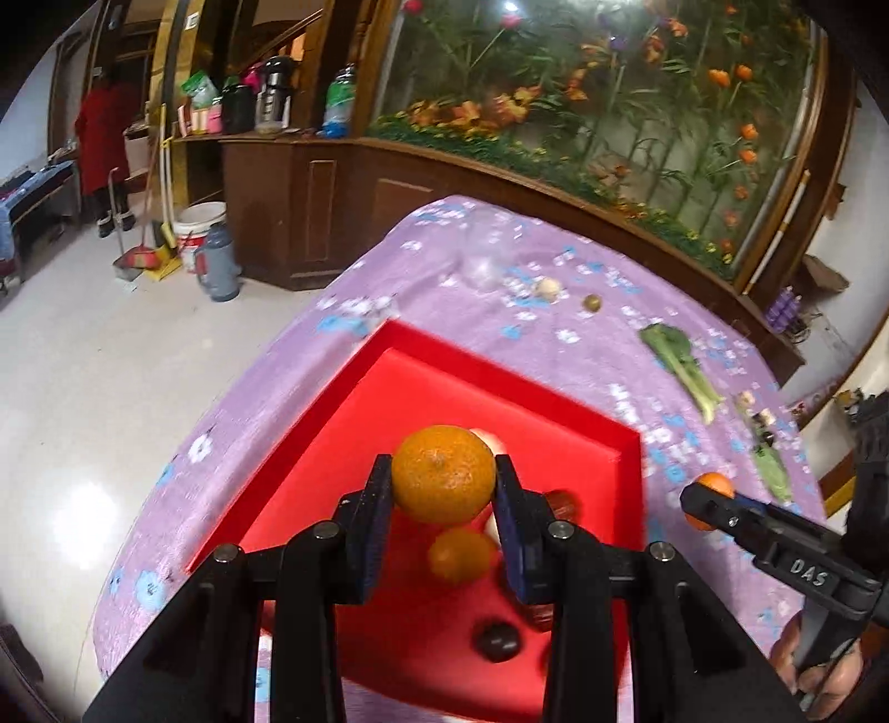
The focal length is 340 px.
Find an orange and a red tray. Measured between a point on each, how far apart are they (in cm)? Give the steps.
Orange: at (443, 468), depth: about 10.2 cm
Red tray: at (403, 643), depth: about 13.9 cm
Offset in the image plane: about 11.6 cm
Depth offset = 13.9 - 10.2 = 3.7 cm
Straight-line distance = sqrt(offset in the image plane^2 + depth offset^2) = sqrt(11.6^2 + 3.7^2) = 12.2 cm
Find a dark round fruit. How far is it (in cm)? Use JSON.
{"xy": [498, 643], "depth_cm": 13.0}
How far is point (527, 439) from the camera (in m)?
0.258
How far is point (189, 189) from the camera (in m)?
1.255
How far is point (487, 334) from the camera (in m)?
0.338
